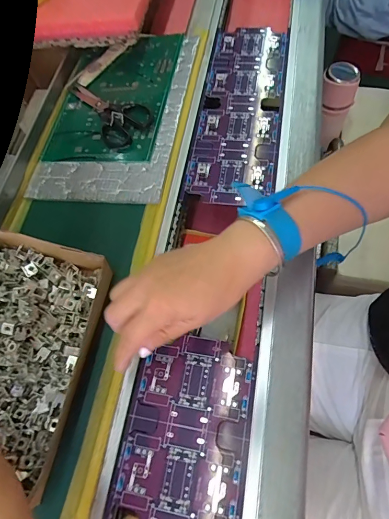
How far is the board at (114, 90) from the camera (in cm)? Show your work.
Edges: (41, 159), (183, 36)
Physical size ≈ 26.4 cm
Apparent size = √((183 − 41)² + (159 − 36)²) = 188 px
Focal length ≈ 360 px
Distance = focal length × physical size ÷ apparent size = 360 × 26.4 ÷ 188 = 50.6 cm
